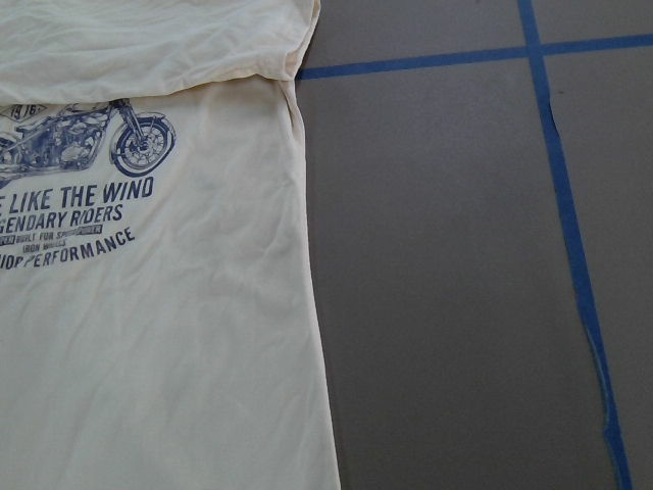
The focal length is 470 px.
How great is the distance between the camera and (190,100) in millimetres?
359

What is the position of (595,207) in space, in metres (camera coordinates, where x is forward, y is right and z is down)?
(0.293, 0.166, -0.022)

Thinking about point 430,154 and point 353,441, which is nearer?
point 353,441

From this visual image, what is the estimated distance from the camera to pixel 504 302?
28.0cm

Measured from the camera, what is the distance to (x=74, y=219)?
33.6cm

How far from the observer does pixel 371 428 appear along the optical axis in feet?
0.87

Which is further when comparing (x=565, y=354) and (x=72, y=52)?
(x=72, y=52)

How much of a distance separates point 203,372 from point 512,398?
0.18 meters

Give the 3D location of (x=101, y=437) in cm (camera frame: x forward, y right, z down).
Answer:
(28.1, -13.5, 11.6)

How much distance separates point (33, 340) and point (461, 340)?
27.3cm

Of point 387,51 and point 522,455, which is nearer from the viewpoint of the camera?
point 522,455

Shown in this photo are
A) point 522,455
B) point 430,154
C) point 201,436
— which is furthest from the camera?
point 430,154

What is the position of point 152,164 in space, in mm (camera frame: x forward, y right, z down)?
(343, -127, -57)

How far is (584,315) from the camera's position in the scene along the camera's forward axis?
272 mm

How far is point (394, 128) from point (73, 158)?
23.9 cm

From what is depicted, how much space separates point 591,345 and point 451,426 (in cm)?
9.1

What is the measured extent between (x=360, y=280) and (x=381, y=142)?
0.10 metres

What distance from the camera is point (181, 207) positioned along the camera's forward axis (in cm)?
33.0

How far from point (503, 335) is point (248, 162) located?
0.20m

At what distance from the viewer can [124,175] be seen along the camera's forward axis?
13.54 inches

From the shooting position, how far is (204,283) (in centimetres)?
30.9

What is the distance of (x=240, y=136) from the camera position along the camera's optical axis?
13.59 inches

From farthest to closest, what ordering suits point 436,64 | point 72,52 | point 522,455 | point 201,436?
point 72,52, point 436,64, point 201,436, point 522,455
